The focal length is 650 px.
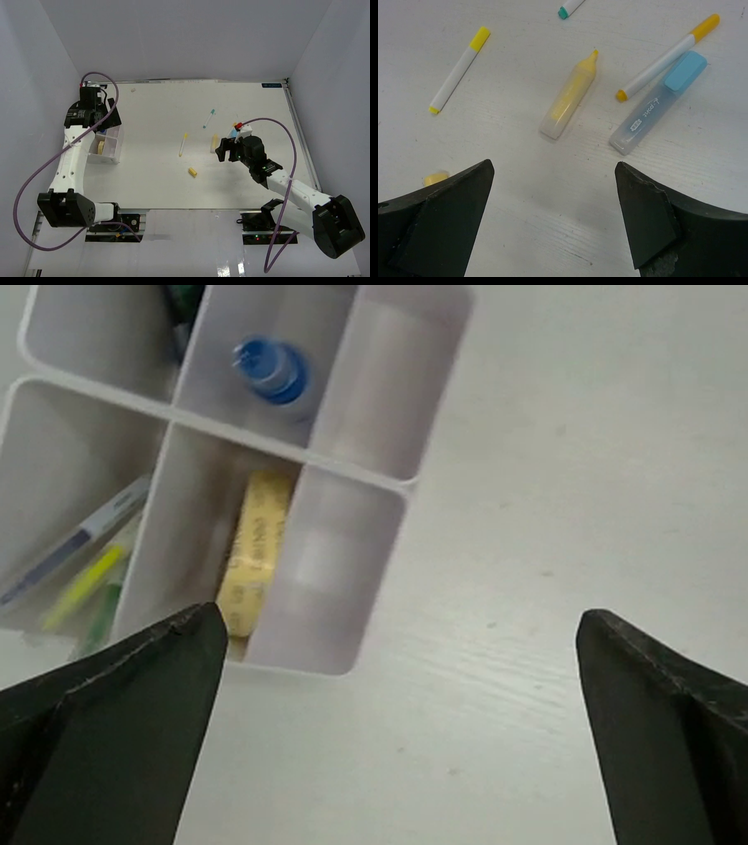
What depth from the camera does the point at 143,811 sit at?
114 mm

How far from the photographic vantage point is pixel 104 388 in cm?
23.5

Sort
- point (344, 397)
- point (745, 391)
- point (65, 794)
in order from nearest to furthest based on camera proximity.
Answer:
point (65, 794) → point (344, 397) → point (745, 391)

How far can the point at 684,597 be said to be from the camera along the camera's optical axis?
0.37 m

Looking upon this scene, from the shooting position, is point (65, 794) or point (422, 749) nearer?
point (65, 794)

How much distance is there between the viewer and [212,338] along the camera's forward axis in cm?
25.2

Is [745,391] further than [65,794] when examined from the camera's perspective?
Yes

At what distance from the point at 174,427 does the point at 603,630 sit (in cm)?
18.3

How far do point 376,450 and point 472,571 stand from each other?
87mm

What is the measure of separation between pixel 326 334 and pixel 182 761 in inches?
10.67

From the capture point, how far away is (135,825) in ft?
0.36

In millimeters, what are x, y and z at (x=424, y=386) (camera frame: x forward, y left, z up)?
(348, -28, 97)

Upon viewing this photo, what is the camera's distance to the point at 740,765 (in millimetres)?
72

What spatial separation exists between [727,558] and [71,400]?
13.54 inches

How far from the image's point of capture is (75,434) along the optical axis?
10.68 inches

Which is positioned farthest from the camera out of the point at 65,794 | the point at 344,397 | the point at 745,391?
the point at 745,391

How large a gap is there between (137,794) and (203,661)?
35mm

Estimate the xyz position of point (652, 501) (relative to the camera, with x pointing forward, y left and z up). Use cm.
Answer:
(35.9, -15.9, 3.6)

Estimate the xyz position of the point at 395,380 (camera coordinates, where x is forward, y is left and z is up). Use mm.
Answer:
(349, -12, 100)

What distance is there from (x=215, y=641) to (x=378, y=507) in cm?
22.0

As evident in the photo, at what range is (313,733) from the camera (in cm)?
38.9

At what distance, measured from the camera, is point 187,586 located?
0.34 metres
